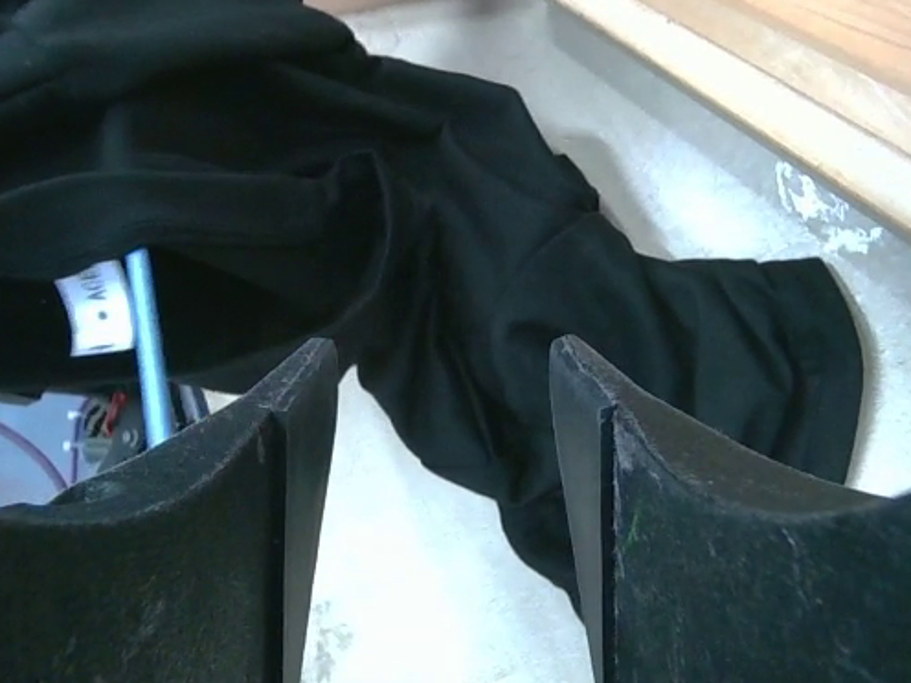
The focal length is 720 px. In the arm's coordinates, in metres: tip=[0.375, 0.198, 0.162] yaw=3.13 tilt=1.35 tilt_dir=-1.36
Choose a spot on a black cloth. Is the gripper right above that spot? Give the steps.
Black cloth: at (98, 76)
Spot straight below the gripper: (751, 424)
Gap right in the picture ~ -0.083 m
Gap up in the picture ~ 0.084 m
Picture right, in the arm's axes = (cos(yaw), sin(yaw)) = (cos(3.13), sin(3.13)) = (-1.000, 0.012)
Picture up, in the arm's axes = (-sin(yaw), cos(yaw)) = (-0.012, -1.000)
Move = gap right * picture right + gap up * picture up = -0.083 * (-1.000, 0.012) + 0.084 * (-0.012, -1.000) = (0.082, -0.085) m
Goal = tip + move = (0.375, 0.198) + (0.082, -0.085) = (0.457, 0.113) m
Distance to move = sqrt(0.082**2 + (-0.085)**2) = 0.118 m
Lined up (within 0.02 m)? 0.118 >= 0.02, so no
